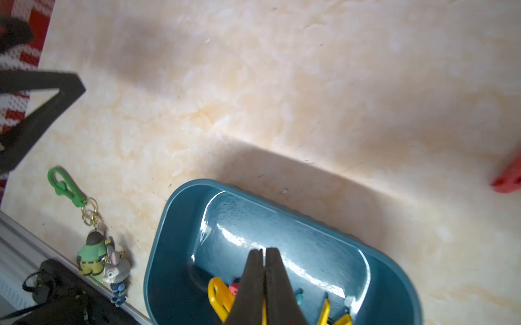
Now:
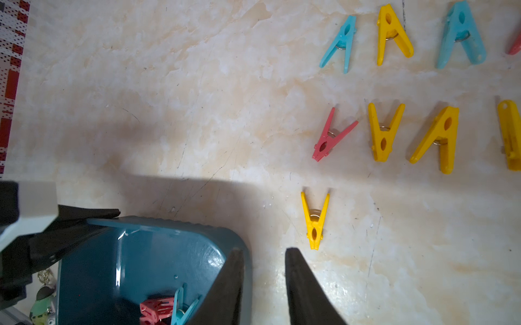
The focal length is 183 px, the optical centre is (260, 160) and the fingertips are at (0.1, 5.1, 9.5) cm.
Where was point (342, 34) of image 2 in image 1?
out of view
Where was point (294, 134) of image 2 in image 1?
[473, 152]
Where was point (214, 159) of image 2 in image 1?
[355, 150]
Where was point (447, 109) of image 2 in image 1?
out of view
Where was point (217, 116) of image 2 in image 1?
[372, 102]
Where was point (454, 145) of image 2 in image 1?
out of view
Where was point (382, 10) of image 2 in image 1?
out of view
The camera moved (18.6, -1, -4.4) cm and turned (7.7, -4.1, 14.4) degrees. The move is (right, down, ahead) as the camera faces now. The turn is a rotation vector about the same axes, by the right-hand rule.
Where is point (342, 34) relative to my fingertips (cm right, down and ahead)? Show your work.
Same point in image 1: out of view, so can't triangulate
Estimated depth ≈ 19.9 cm
Right of the camera ≈ 8.9 cm
Down from the camera ≈ -12.8 cm
Offset = (right, down, depth) - fingertips = (8.9, -12.8, 19.9) - (0.1, 5.1, 9.5) = (8.8, -17.9, 10.4) cm
Is that point where the fingertips would close? no
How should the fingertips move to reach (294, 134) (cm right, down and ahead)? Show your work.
Same point in image 1: (473, 152)
Lens distortion: small
Without the rotation = (473, 152) rotated by (-7.7, 4.1, -14.4) degrees = (496, 118)
Shift in x = 496 - 294 = 202 px
Pixels from centre = 496 - 260 = 236 px
Depth = (focal length * move right - pixels from centre * move ahead) / shift = (183 * 18.6 - 236 * (-4.4)) / 202 = (3403.8 - (-1038.4)) / 202 = 4442.2 / 202 = 22.0 cm
Right of the camera ≈ 4.0 cm
Down from the camera ≈ -3.0 cm
Offset = (right, down, depth) - fingertips = (4.0, -3.0, 22.0) - (0.1, 5.1, 9.5) = (3.9, -8.1, 12.5) cm
Is that point where the fingertips would close? no
